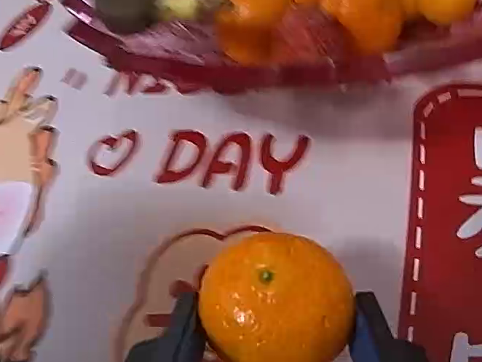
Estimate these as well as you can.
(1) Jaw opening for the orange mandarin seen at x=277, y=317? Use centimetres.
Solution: 4.1
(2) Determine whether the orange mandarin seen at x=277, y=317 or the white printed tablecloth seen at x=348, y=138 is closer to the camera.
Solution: orange mandarin
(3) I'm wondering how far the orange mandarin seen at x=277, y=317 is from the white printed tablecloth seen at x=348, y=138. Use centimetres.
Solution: 11.6
